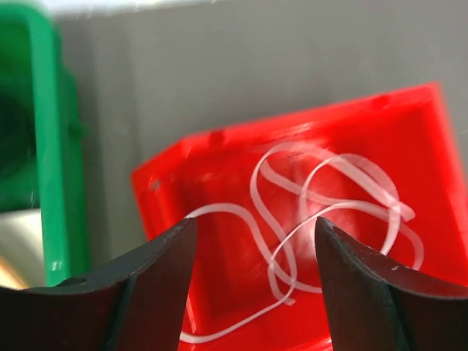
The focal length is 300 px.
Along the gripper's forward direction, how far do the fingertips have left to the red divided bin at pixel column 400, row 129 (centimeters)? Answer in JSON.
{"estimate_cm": 6.3}
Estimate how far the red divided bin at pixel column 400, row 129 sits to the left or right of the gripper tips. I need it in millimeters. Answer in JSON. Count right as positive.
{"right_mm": 88}
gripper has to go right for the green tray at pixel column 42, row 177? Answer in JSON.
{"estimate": false}
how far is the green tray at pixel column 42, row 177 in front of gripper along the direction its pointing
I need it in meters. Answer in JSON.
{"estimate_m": 0.018}
